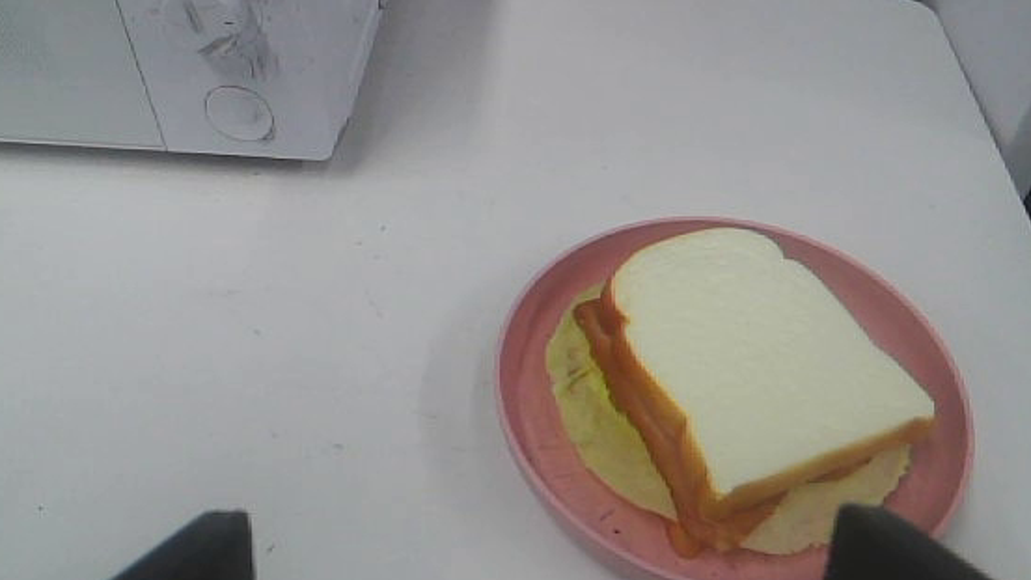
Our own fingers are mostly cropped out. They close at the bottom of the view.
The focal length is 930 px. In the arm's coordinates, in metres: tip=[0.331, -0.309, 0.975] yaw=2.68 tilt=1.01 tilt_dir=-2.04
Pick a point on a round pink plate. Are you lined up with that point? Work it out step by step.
Round pink plate: at (537, 411)
Spot straight below the gripper: below the image
Error right in the image ≈ 0.012 m
Error up in the image ≈ 0.174 m
Image right, in the arm's axes = (cos(yaw), sin(yaw)) = (cos(2.68), sin(2.68)) = (-0.895, 0.445)
Image up, in the arm's axes = (-sin(yaw), cos(yaw)) = (-0.445, -0.895)
Move = error right × image right + error up × image up = 0.012 × (-0.895, 0.445) + 0.174 × (-0.445, -0.895) = (-0.088, -0.150) m
New position = tip + move = (0.331, -0.309) + (-0.088, -0.150) = (0.243, -0.459) m
Distance to move = √((-0.088)² + (-0.150)²) = 0.174 m
Lined up (within 0.02 m)? 0.174 ≥ 0.02, so no
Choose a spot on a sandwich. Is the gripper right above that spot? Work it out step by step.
Sandwich: at (756, 379)
Spot straight below the gripper: below the image
Error right in the image ≈ 0.098 m
Error up in the image ≈ 0.164 m
Image right, in the arm's axes = (cos(yaw), sin(yaw)) = (cos(2.68), sin(2.68)) = (-0.895, 0.445)
Image up, in the arm's axes = (-sin(yaw), cos(yaw)) = (-0.445, -0.895)
Move = error right × image right + error up × image up = 0.098 × (-0.895, 0.445) + 0.164 × (-0.445, -0.895) = (-0.161, -0.103) m
New position = tip + move = (0.331, -0.309) + (-0.161, -0.103) = (0.170, -0.412) m
Distance to move = √((-0.161)² + (-0.103)²) = 0.191 m
Lined up (within 0.02 m)? 0.191 ≥ 0.02, so no
